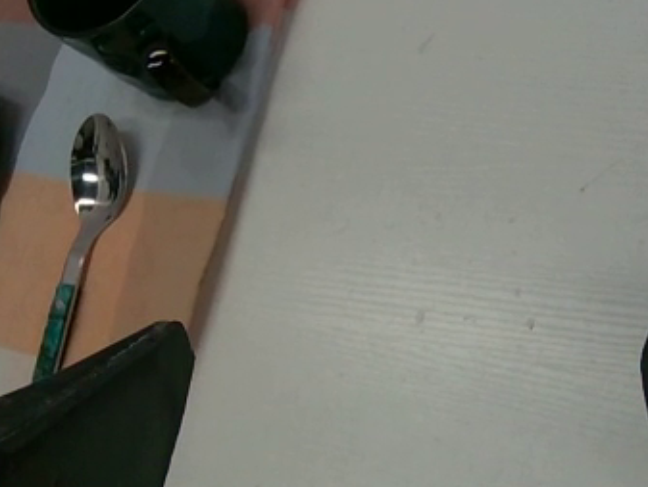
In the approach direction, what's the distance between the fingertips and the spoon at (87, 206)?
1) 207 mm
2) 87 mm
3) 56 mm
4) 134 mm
1) 207 mm
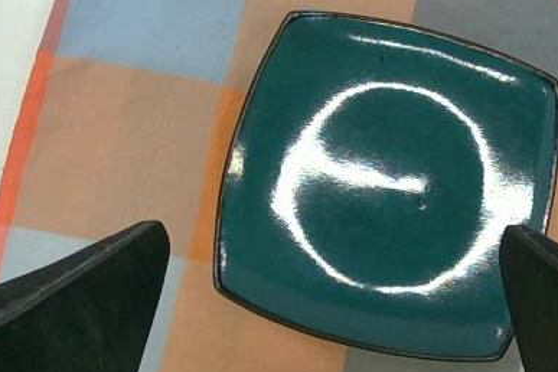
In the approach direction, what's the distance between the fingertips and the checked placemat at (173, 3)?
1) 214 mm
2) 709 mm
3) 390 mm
1) 214 mm
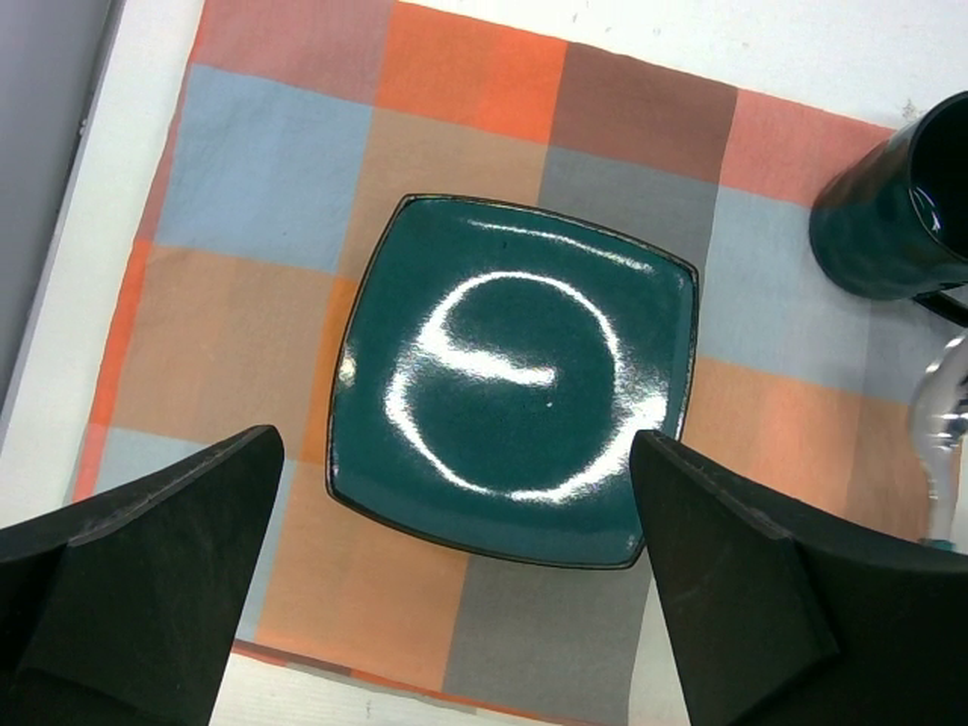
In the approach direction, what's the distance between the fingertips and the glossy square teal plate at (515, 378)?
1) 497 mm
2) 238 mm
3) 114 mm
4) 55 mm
3) 114 mm
